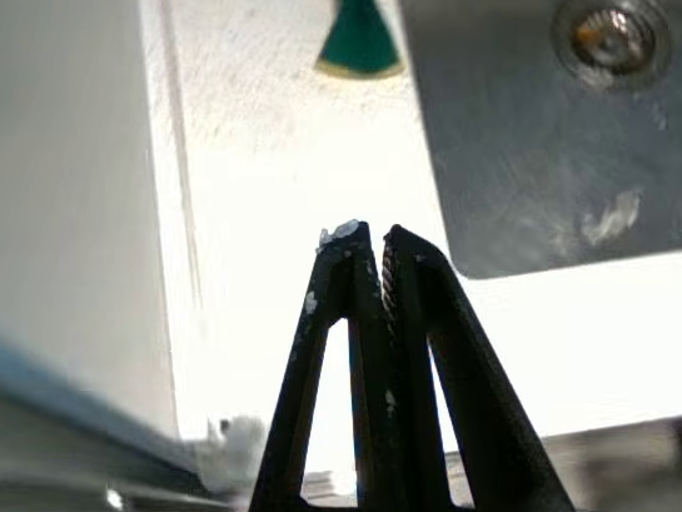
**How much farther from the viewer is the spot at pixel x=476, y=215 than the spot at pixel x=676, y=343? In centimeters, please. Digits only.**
25.5

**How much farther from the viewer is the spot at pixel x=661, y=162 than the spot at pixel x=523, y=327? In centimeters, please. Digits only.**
27.9

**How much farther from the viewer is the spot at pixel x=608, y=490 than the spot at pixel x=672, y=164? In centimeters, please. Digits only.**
51.9

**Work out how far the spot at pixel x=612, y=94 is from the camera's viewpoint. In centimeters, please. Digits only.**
79.8

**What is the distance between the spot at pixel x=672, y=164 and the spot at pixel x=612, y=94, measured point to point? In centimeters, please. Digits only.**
9.0

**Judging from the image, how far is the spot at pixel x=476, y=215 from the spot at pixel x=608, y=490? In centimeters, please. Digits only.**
74.0

